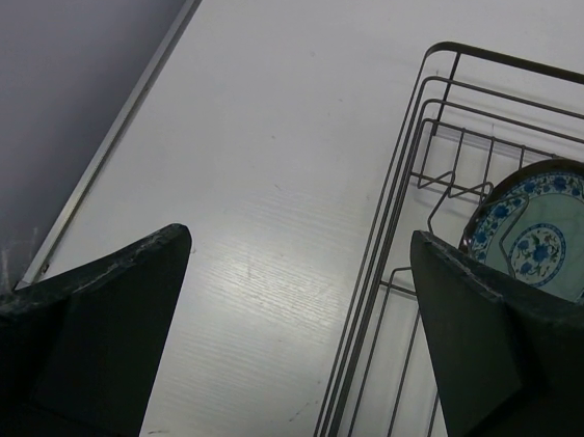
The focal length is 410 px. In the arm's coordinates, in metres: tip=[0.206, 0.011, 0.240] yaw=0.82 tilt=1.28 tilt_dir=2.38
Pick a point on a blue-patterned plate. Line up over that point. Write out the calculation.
Blue-patterned plate: pixel (546, 226)
Going straight down, the gripper lands at: (302, 310)
Gap right in the image ≈ 0.187 m
Gap up in the image ≈ 0.054 m
Image right, in the arm's axes = (cos(yaw), sin(yaw)) = (cos(0.82), sin(0.82)) = (0.682, 0.731)
Image up, in the arm's axes = (-sin(yaw), cos(yaw)) = (-0.731, 0.682)
Move = gap right × image right + gap up × image up = 0.187 × (0.682, 0.731) + 0.054 × (-0.731, 0.682) = (0.088, 0.174) m
Target = tip + move = (0.206, 0.011) + (0.088, 0.174) = (0.294, 0.185) m
Length of the move = √(0.088² + 0.174²) = 0.195 m
Lined up already (within 0.02 m)? 0.195 ≥ 0.02, so no
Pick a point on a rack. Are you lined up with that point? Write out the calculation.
Rack: pixel (502, 112)
Going straight down, the gripper lands at: (302, 310)
Gap right in the image ≈ 0.211 m
Gap up in the image ≈ 0.205 m
Image right, in the arm's axes = (cos(yaw), sin(yaw)) = (cos(0.82), sin(0.82)) = (0.682, 0.731)
Image up, in the arm's axes = (-sin(yaw), cos(yaw)) = (-0.731, 0.682)
Move = gap right × image right + gap up × image up = 0.211 × (0.682, 0.731) + 0.205 × (-0.731, 0.682) = (-0.006, 0.294) m
Target = tip + move = (0.206, 0.011) + (-0.006, 0.294) = (0.200, 0.305) m
Length of the move = √((-0.006)² + 0.294²) = 0.294 m
Lined up (within 0.02 m)? 0.294 ≥ 0.02, so no
